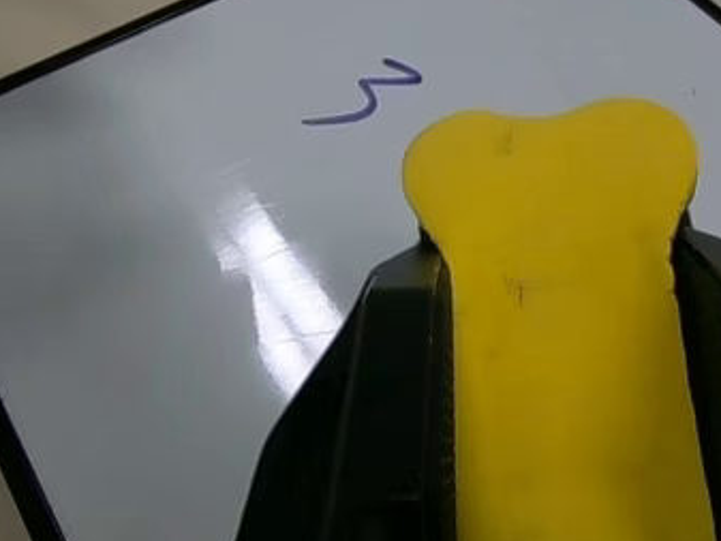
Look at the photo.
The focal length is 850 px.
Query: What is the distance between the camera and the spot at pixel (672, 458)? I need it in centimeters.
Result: 8.1 centimeters
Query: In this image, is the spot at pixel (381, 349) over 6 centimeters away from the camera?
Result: yes
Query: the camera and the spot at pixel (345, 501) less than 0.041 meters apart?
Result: no
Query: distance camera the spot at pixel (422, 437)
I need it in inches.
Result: 2.6 inches
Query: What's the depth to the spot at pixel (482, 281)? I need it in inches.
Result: 3.7 inches
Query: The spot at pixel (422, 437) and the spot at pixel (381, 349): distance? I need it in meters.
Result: 0.012 meters
